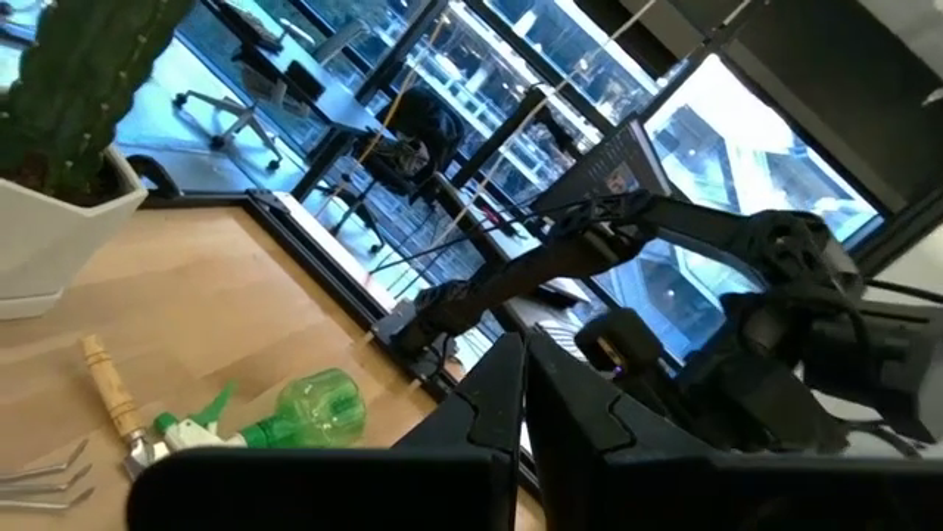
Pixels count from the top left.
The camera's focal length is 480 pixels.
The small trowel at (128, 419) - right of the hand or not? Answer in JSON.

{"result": false}

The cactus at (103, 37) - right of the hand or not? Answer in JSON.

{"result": false}

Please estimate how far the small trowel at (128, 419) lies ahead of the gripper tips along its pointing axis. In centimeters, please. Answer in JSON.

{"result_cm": 22.2}

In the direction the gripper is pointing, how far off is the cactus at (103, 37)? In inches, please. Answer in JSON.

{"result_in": 10.0}

